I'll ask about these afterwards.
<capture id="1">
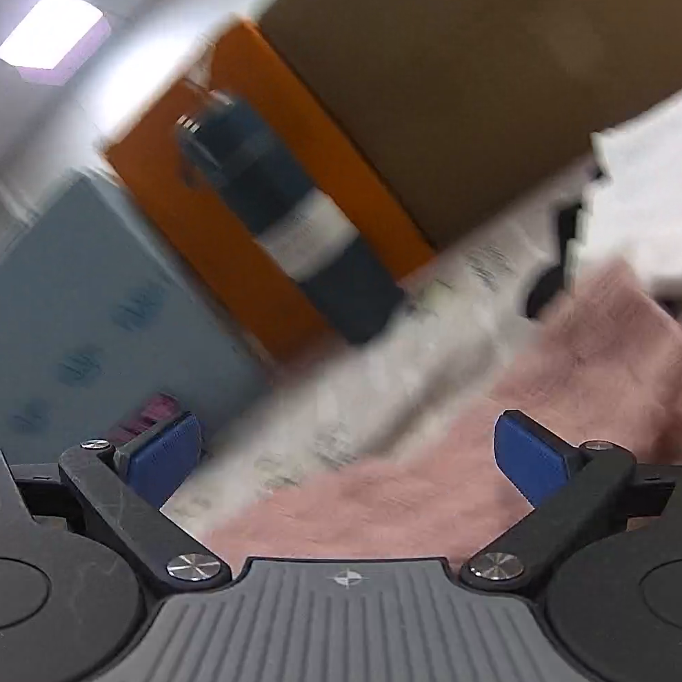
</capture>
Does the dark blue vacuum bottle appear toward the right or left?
Left

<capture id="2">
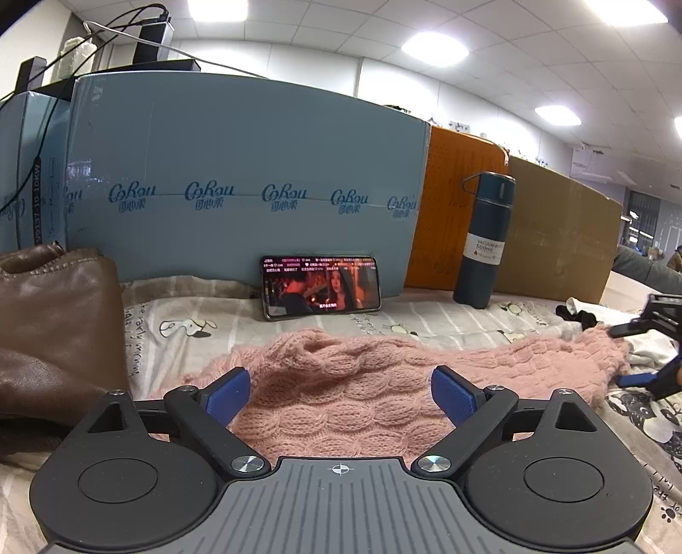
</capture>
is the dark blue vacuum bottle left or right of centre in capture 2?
Right

